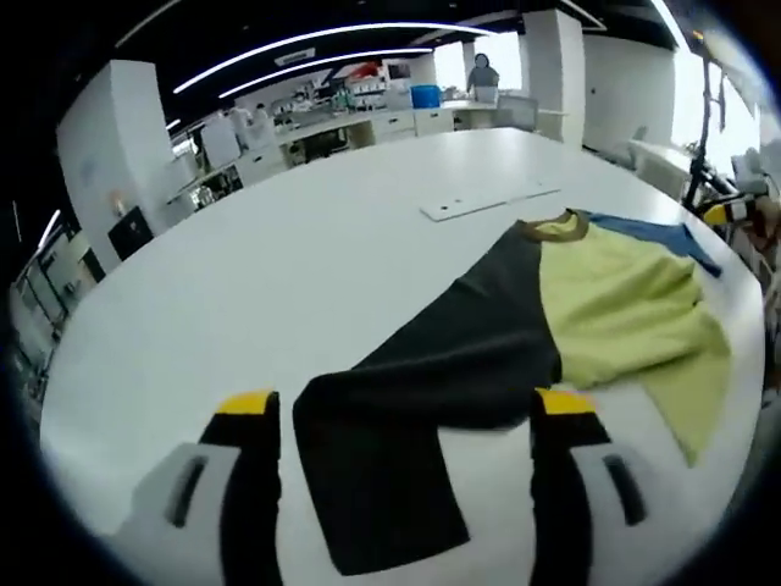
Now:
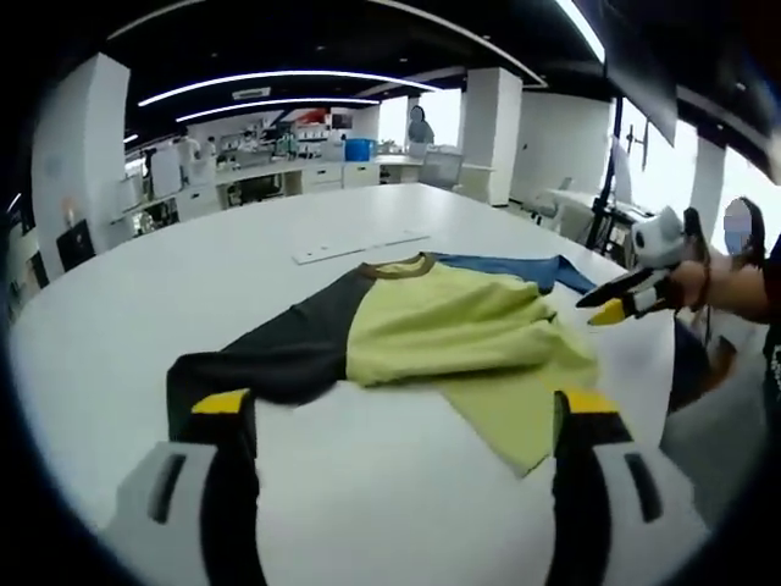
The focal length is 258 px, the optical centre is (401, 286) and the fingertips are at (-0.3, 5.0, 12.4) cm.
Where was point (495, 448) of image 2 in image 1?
[682, 442]
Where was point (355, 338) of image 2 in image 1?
[557, 326]
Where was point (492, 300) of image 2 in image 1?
[663, 276]
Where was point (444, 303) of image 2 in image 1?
[628, 277]
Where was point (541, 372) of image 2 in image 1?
[698, 361]
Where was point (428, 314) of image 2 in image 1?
[618, 291]
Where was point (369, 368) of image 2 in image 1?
[588, 366]
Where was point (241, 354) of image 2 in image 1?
[409, 366]
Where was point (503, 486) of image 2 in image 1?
[683, 478]
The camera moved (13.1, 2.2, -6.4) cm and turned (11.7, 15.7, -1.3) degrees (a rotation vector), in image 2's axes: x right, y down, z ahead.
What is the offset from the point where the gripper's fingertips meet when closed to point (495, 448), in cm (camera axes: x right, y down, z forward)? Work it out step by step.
Same point in image 1: (682, 442)
Lens distortion: too large to triangulate
Estimated depth ≈ 17.7 cm
Right of the camera ≈ 8.0 cm
Down from the camera ≈ 13.8 cm
From the fingertips = (right, down, depth) - fingertips = (8.0, 13.8, 17.7) - (-0.3, 5.0, 12.4) = (8.3, 8.8, 5.3) cm
Between the fingers? no
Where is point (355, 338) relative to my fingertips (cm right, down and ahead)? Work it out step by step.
Same point in image 1: (557, 326)
Lens distortion: too large to triangulate
Estimated depth ≈ 28.1 cm
Right of the camera ≈ -5.1 cm
Down from the camera ≈ 5.8 cm
From the fingertips = (right, down, depth) - fingertips = (-5.1, 5.8, 28.1) - (-0.3, 5.0, 12.4) = (-4.8, 0.8, 15.7) cm
Between the fingers? no
